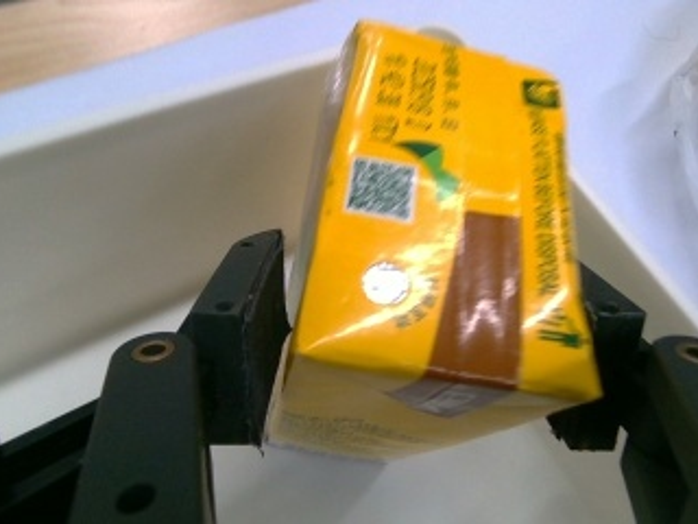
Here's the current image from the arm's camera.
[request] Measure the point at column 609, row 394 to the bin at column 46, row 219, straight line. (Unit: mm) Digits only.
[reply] 124
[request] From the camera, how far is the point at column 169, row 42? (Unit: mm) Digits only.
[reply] 249
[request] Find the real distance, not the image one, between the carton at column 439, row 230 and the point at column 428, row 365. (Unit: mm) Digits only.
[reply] 20
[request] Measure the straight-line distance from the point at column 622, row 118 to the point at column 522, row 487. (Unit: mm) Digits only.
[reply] 200
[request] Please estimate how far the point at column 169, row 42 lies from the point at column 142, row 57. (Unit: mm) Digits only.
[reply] 35
